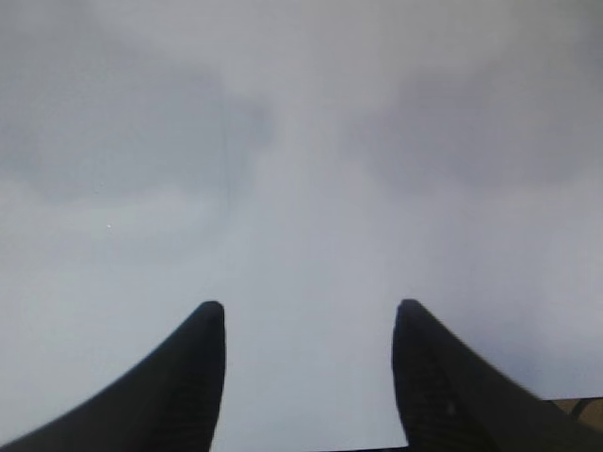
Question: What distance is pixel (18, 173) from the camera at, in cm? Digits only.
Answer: 22.3

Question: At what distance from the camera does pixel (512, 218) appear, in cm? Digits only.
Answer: 25.2

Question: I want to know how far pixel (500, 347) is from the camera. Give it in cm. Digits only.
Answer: 26.2

